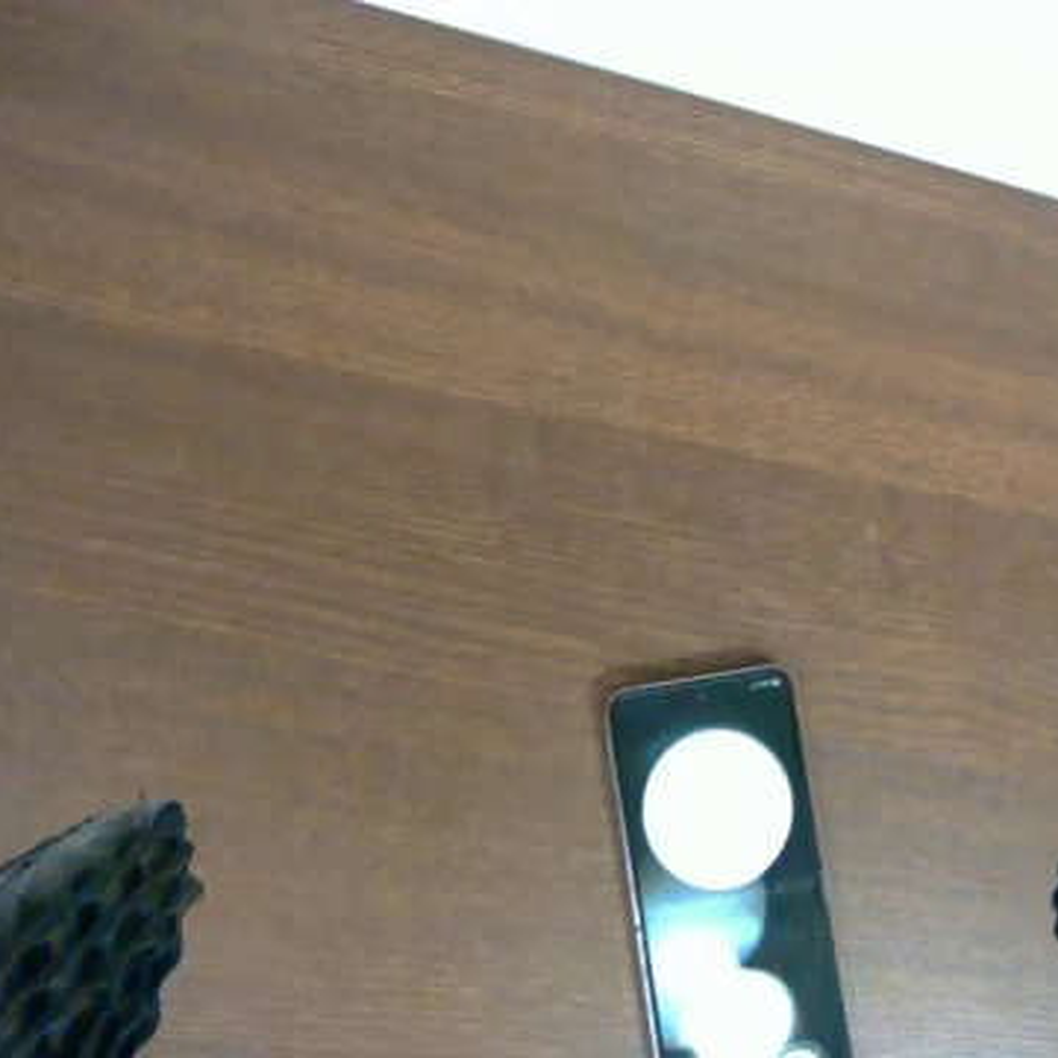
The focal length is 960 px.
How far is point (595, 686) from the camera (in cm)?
35.4
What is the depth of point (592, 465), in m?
0.367
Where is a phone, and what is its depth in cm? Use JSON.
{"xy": [721, 853], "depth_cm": 34.6}
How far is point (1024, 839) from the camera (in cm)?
38.0
